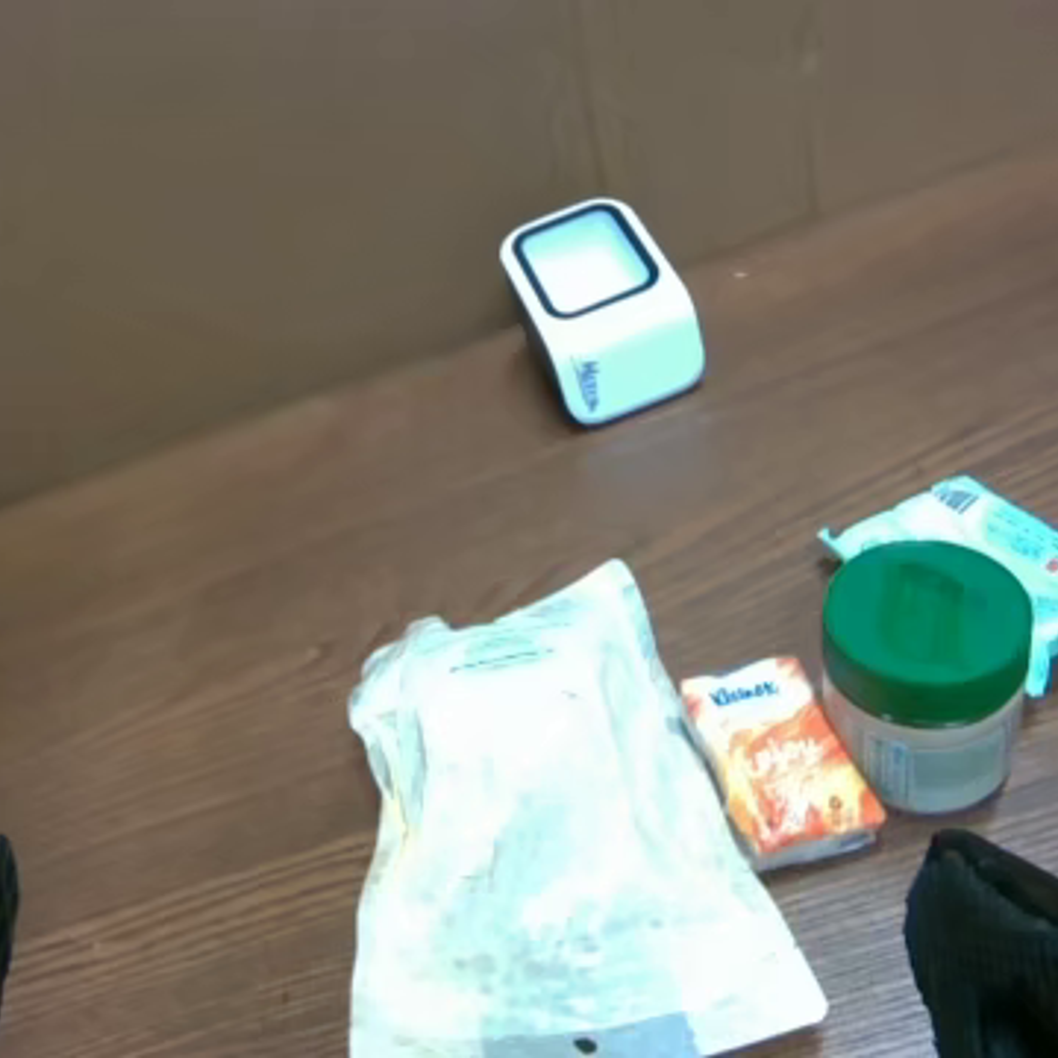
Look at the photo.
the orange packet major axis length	7.7 cm
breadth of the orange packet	4.7 cm
